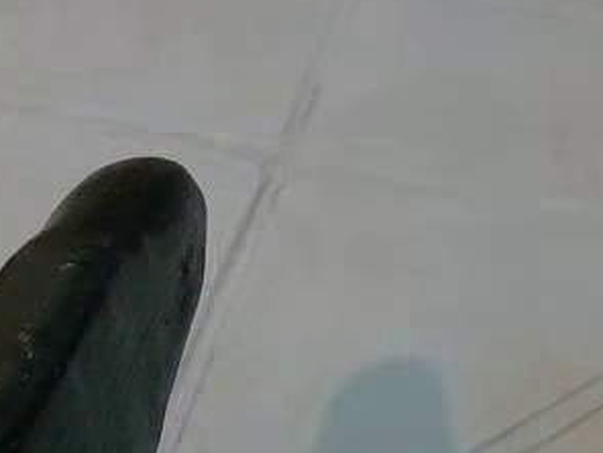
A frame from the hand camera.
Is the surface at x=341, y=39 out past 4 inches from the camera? Yes
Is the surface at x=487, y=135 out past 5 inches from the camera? Yes
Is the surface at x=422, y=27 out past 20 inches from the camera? No
